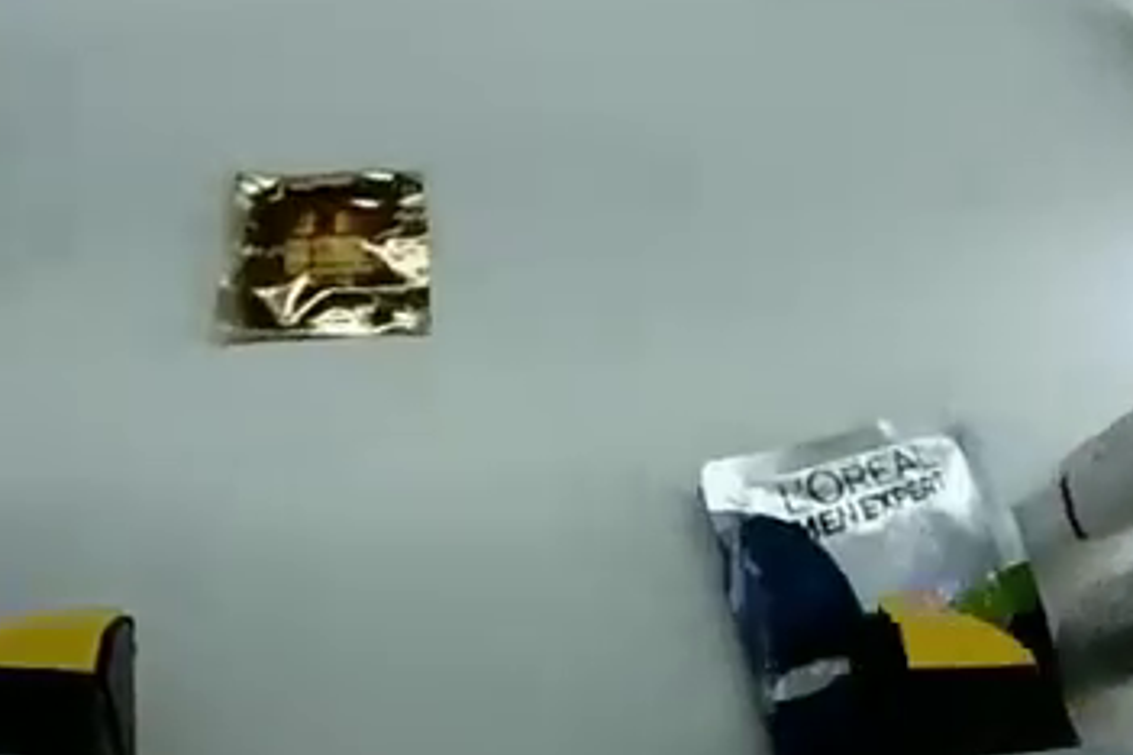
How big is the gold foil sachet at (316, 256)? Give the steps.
True size ≈ 6.1 cm
Edges: (234, 256), (427, 256)
Apparent size = 427 − 234 = 193 px
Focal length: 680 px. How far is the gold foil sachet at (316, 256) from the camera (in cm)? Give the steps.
Distance = focal length × true size / apparent size = 680 × 6.1 / 193 = 21.5 cm
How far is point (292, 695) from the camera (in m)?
0.14
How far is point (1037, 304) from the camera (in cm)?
24.0
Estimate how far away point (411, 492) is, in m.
0.17
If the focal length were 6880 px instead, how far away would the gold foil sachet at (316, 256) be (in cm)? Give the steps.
Distance = focal length × true size / apparent size = 6880 × 6.1 / 193 = 217.5 cm
